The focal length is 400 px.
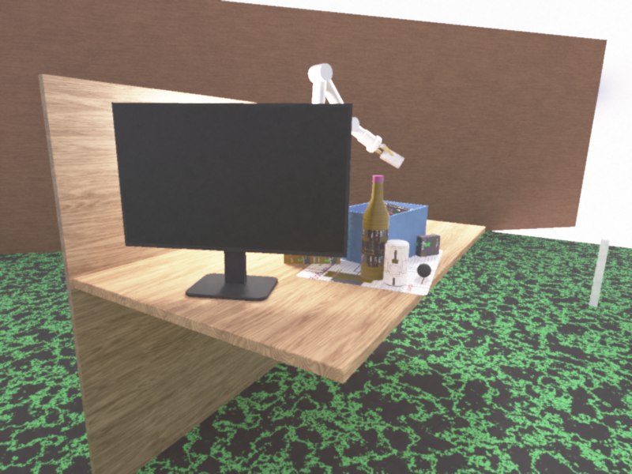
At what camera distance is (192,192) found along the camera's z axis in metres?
1.054

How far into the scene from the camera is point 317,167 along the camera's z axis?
997 millimetres

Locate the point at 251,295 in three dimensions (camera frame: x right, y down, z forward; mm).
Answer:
(-164, 150, 1026)

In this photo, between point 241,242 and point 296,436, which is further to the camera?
point 296,436

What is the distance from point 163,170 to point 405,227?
30.55 inches

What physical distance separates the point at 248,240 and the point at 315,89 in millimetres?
677

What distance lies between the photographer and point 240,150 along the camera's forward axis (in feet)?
3.321

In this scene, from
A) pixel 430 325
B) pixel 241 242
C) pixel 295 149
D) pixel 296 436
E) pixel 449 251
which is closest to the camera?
pixel 295 149

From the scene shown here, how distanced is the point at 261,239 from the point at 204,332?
11.08 inches

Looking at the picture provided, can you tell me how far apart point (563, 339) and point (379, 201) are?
2019mm

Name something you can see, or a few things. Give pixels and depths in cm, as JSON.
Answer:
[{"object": "can", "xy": [396, 262], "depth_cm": 111.3}, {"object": "block", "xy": [392, 159], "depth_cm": 173.6}, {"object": "monitor", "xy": [235, 183], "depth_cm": 103.4}, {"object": "box", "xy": [427, 245], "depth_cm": 143.1}]

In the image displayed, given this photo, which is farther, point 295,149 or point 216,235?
point 216,235

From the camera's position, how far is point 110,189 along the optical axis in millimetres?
1216

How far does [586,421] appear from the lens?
1.742m

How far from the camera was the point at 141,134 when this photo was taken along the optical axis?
1.036 m

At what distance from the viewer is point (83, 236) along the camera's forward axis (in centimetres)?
116.3

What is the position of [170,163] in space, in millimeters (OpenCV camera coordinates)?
(-377, -191, 1044)

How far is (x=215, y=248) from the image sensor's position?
3.552ft
